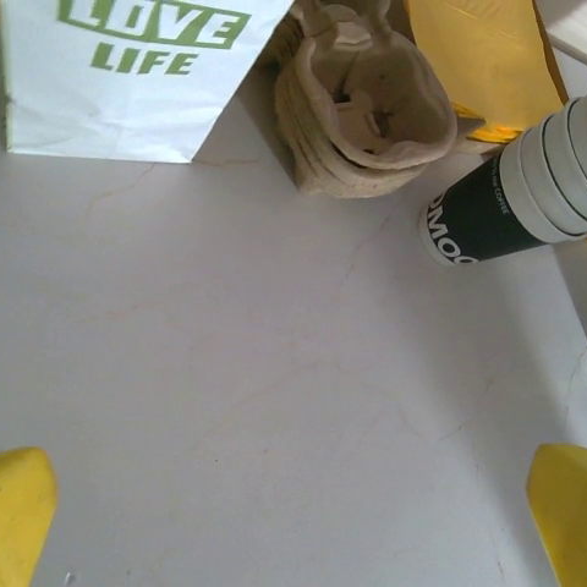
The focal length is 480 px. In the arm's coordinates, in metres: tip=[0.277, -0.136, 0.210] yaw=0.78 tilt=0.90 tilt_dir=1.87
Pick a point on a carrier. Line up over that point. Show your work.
Carrier: at (367, 110)
Going straight down, the gripper lands at: (106, 460)
Offset right in the picture: about 0.151 m
Offset up in the picture: about 0.242 m
Picture right, in the arm's axes = (cos(yaw), sin(yaw)) = (cos(0.78), sin(0.78)) = (0.711, 0.703)
Picture up, in the arm's axes = (-sin(yaw), cos(yaw)) = (-0.703, 0.711)
Move = offset right * picture right + offset up * picture up = 0.151 * (0.711, 0.703) + 0.242 * (-0.703, 0.711) = (-0.063, 0.278) m
Goal = tip + move = (0.277, -0.136) + (-0.063, 0.278) = (0.214, 0.142) m
Length of the move = sqrt((-0.063)^2 + 0.278^2) = 0.285 m
Lined up before moving (within 0.02 m)? 0.285 >= 0.02, so no
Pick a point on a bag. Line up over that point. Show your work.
Bag: at (122, 73)
Going straight down, the gripper lands at: (106, 460)
Offset right in the picture: about -0.026 m, after correcting for the viewing angle (in raw pixels, the point is right of the landing spot)
Offset up in the picture: about 0.168 m
Picture right, in the arm's axes = (cos(yaw), sin(yaw)) = (cos(0.78), sin(0.78)) = (0.711, 0.703)
Picture up, in the arm's axes = (-sin(yaw), cos(yaw)) = (-0.703, 0.711)
Move = offset right * picture right + offset up * picture up = -0.026 * (0.711, 0.703) + 0.168 * (-0.703, 0.711) = (-0.137, 0.101) m
Goal = tip + move = (0.277, -0.136) + (-0.137, 0.101) = (0.140, -0.035) m
Length of the move = sqrt((-0.137)^2 + 0.101^2) = 0.170 m
Lined up before moving (within 0.02 m)? 0.170 >= 0.02, so no
